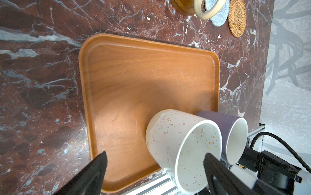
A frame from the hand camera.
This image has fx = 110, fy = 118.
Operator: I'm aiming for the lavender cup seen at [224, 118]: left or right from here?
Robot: Right.
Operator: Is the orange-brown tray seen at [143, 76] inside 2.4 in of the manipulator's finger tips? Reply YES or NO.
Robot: NO.
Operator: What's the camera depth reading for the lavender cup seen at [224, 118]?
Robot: 8.5 in.
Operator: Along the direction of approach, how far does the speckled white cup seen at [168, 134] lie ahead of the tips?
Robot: 2.0 in.
